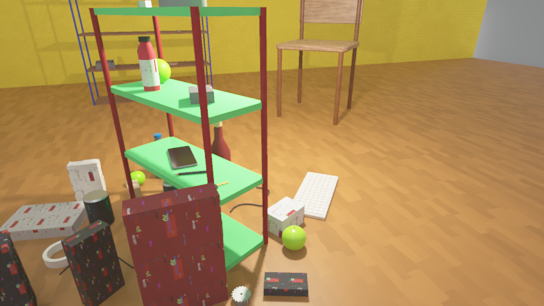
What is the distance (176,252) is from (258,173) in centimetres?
73.7

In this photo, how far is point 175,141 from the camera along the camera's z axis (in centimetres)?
109.8

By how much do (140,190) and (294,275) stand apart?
691 mm

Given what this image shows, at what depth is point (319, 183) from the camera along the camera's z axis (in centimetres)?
126.5

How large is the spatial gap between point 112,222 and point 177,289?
47.6 cm

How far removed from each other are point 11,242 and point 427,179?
1.380 metres

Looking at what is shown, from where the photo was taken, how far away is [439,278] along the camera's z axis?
83.1 centimetres

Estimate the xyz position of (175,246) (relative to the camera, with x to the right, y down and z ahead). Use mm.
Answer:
(-200, 193, 650)

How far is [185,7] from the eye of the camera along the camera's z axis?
0.586 m

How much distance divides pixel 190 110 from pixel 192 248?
30.0 cm

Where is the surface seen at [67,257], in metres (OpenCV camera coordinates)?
(-0.453, 0.232, 0.697)

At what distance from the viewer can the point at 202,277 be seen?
2.332 feet

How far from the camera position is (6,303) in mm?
674

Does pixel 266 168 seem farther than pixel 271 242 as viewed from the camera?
No

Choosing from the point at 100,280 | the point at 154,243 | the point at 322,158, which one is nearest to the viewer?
the point at 154,243

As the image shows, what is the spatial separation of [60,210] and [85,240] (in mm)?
474

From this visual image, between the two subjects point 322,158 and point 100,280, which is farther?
point 322,158

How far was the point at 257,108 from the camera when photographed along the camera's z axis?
0.767m

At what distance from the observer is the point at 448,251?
3.034 ft

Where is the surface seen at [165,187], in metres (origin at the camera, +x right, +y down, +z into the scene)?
(-0.334, 0.109, 0.985)

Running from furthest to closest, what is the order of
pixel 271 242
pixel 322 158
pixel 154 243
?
pixel 322 158
pixel 271 242
pixel 154 243

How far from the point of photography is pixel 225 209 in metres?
1.124

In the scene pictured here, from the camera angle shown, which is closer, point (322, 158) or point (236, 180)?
point (236, 180)
